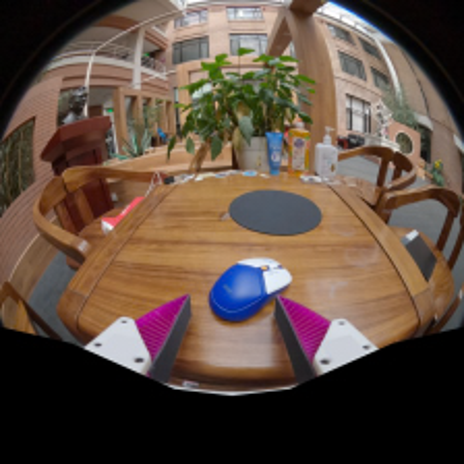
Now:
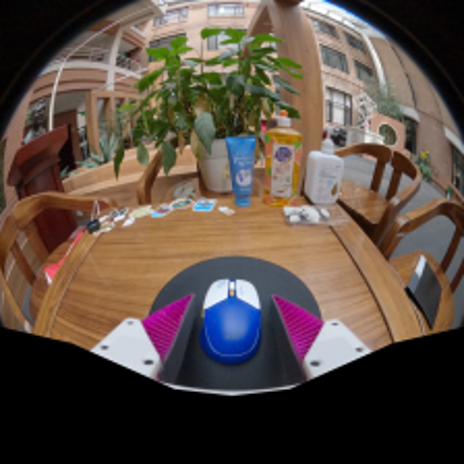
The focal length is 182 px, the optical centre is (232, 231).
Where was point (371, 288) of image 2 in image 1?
[351, 208]
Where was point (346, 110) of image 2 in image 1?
[366, 118]
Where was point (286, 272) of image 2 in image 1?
[301, 196]
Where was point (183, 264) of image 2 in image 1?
[244, 192]
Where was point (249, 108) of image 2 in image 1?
[276, 115]
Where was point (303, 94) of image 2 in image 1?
[319, 103]
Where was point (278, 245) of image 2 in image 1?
[296, 188]
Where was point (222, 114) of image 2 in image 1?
[255, 119]
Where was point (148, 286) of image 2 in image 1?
[225, 199]
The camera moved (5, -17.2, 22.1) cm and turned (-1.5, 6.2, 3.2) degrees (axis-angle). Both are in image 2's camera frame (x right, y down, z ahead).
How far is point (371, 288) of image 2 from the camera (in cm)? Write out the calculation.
In image 1: (351, 208)
Lens distortion: too large to triangulate
Depth ≈ 20.0 cm
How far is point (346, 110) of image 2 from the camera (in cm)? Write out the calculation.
In image 1: (366, 118)
Lens distortion: too large to triangulate
Depth ≈ 432.7 cm
